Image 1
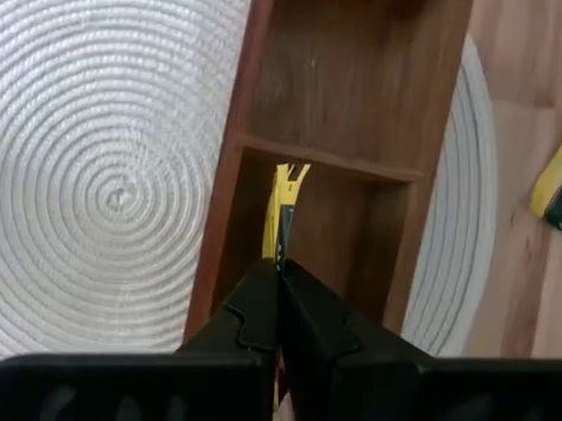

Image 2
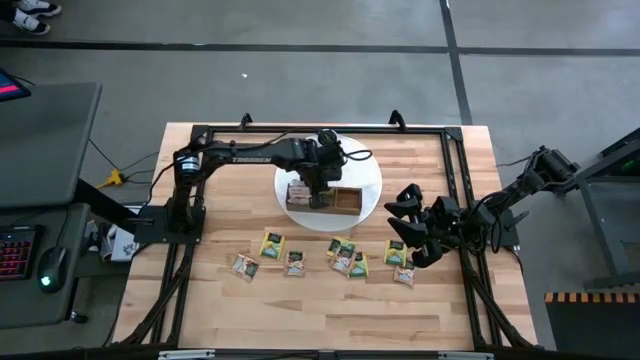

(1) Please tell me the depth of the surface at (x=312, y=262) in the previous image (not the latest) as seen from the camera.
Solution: About 7.1 inches.
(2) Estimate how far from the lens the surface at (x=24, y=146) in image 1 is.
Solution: Close to 6.7 inches.
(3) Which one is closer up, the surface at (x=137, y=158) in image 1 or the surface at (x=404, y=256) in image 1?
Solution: Closer: the surface at (x=404, y=256) in image 1
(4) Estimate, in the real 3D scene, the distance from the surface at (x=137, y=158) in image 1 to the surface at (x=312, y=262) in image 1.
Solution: That's roughly 3.8 inches.
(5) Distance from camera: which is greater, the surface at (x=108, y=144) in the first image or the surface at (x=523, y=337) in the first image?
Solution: That's the surface at (x=523, y=337) in the first image.
